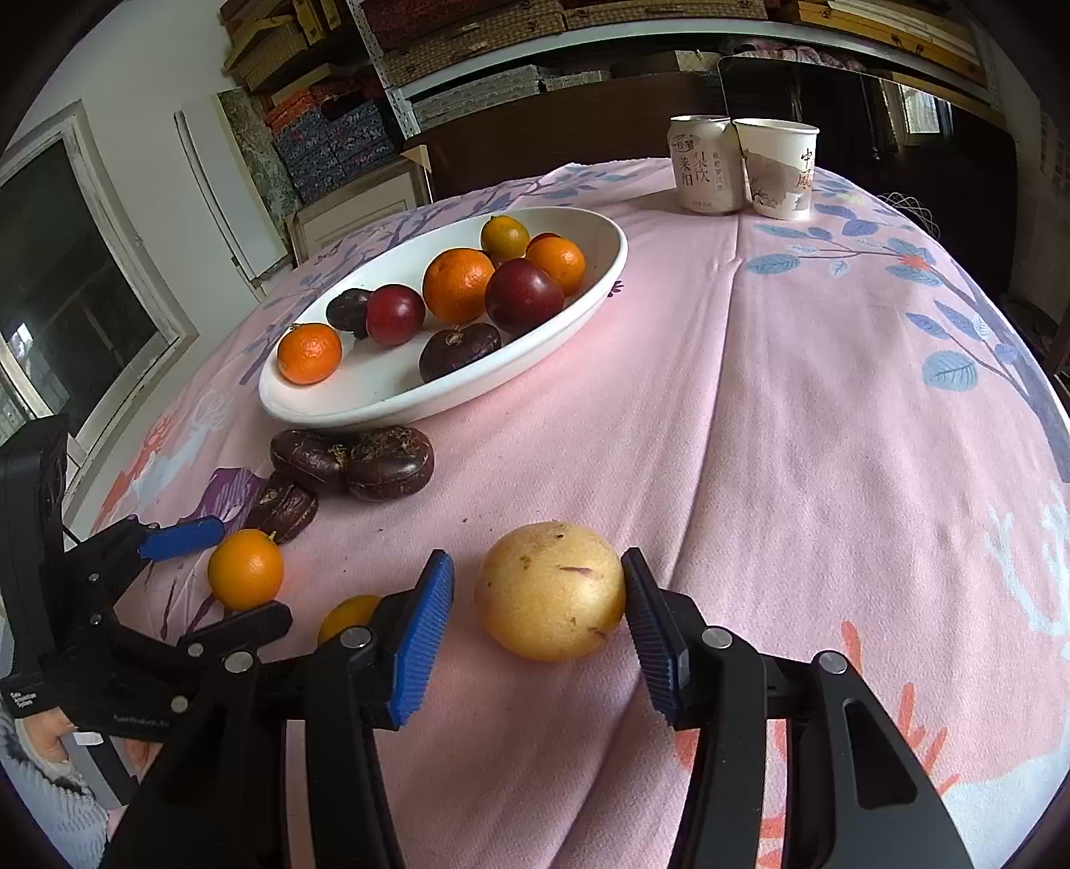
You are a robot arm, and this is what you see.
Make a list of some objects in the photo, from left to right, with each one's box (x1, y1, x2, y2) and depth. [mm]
1. dark brown water chestnut: [244, 471, 318, 545]; 168 mm
2. white oval plate: [259, 207, 627, 429]; 227 mm
3. dark brown water chestnut: [270, 430, 348, 494]; 167 mm
4. dark brown water chestnut: [326, 288, 372, 340]; 254 mm
5. dark brown water chestnut: [345, 426, 434, 501]; 161 mm
6. dark brown water chestnut: [419, 323, 502, 382]; 182 mm
7. yellow potato: [475, 521, 625, 661]; 98 mm
8. white paper cup: [667, 115, 746, 215]; 246 mm
9. white paper cup: [734, 118, 819, 221]; 211 mm

